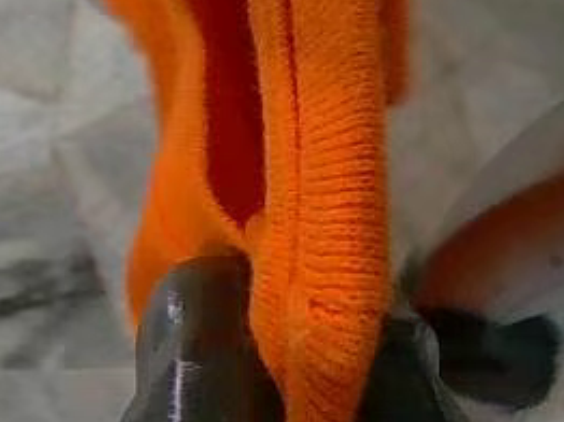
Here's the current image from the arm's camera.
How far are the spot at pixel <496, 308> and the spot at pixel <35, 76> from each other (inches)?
26.2 in
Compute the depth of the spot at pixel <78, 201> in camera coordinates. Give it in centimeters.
87.2 cm
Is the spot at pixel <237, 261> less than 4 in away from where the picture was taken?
yes
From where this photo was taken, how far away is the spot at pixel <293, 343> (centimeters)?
6.3 cm
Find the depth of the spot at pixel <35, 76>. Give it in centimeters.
93.1 cm
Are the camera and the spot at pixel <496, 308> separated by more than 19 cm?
yes
